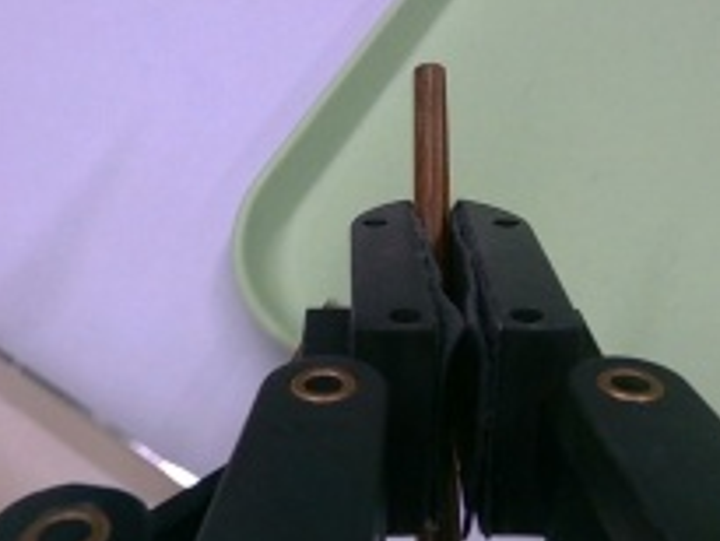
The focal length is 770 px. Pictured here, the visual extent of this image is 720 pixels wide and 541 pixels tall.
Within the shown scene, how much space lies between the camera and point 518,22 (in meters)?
0.221

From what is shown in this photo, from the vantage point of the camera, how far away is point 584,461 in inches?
2.79

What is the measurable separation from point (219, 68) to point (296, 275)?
0.262 feet

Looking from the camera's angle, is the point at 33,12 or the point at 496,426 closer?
the point at 496,426

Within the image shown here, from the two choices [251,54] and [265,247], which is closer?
[265,247]

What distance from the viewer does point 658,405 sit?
0.072 m

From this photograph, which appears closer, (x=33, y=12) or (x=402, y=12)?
(x=402, y=12)

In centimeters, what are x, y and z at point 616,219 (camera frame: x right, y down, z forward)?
(6.2, -1.2, 18.4)

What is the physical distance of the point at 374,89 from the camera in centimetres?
21.1

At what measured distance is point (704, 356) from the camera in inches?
6.43

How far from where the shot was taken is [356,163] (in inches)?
7.98

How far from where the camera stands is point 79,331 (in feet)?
0.631

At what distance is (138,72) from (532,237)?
16.9cm

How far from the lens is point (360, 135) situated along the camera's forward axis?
0.207 metres

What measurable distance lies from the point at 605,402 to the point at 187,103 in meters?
0.181

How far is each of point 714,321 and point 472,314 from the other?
0.099 m

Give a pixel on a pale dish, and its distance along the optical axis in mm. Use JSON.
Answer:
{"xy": [8, 391], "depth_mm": 178}

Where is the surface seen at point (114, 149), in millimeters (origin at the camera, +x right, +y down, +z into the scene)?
(-70, -34, 221)

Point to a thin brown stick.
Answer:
(433, 128)
